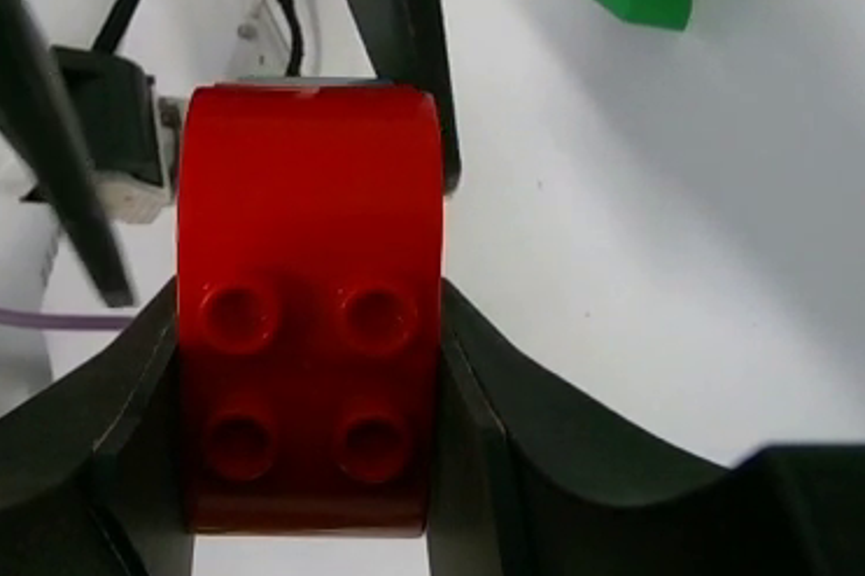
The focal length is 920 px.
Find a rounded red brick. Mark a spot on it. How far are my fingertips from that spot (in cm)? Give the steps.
Where the fingertips would meet: at (309, 293), depth ≈ 14.9 cm
Rounded red brick: at (311, 397), depth ≈ 10.8 cm
Ahead = object depth - fingertip depth = 10.8 - 14.9 = -4.1 cm
Right of the fingertips ≈ 0.1 cm
Down from the fingertips ≈ 0.6 cm
Distance = √(ahead² + right² + down²) = √((-4.1)² + 0.1² + 0.6²) = 4.1 cm
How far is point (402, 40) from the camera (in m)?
0.17
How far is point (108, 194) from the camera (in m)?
0.49
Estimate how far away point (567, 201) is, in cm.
37.6
